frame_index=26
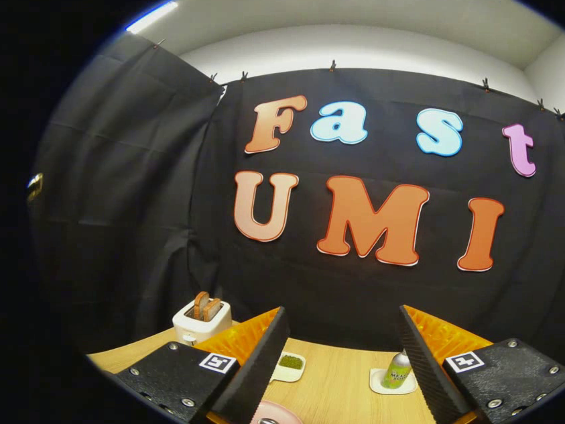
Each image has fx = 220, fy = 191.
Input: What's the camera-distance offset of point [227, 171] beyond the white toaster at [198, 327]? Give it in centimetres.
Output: 51.7 cm
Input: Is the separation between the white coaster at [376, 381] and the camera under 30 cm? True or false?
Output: False
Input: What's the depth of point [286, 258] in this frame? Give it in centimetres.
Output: 81.0 cm
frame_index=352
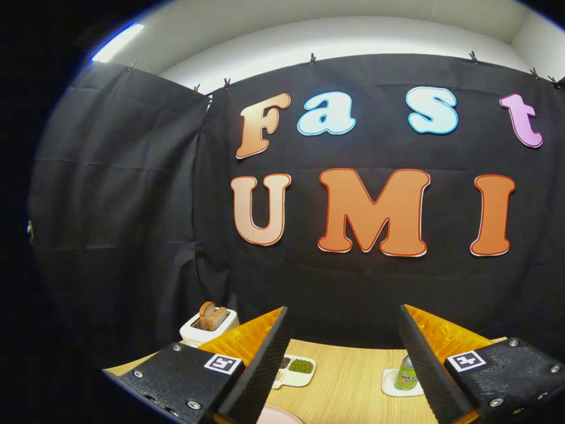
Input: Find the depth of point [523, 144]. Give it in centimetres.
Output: 33.8 cm
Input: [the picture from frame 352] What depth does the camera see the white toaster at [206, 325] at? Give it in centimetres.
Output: 50.4 cm
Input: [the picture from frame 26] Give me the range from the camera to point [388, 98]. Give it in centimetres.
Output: 66.6 cm
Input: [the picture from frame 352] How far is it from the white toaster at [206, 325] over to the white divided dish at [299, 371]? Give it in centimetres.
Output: 29.5 cm
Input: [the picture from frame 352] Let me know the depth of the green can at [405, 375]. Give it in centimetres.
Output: 28.4 cm
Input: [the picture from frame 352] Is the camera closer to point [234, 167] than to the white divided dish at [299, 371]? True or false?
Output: False
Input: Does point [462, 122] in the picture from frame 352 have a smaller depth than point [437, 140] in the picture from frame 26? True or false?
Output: True
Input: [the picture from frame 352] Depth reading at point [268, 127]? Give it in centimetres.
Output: 83.9 cm
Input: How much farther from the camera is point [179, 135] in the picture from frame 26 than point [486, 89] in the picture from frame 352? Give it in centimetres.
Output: 56.0 cm
